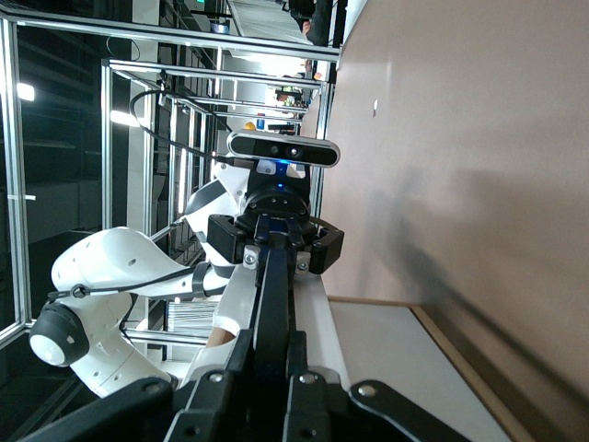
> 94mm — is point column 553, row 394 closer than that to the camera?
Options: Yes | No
No
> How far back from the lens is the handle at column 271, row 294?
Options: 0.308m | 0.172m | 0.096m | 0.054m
0.172m
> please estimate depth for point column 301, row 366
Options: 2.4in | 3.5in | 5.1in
5.1in
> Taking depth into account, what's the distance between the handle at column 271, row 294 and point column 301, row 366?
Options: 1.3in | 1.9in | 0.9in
1.9in
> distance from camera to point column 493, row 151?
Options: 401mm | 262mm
262mm
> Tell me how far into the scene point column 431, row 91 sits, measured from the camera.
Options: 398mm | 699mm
398mm
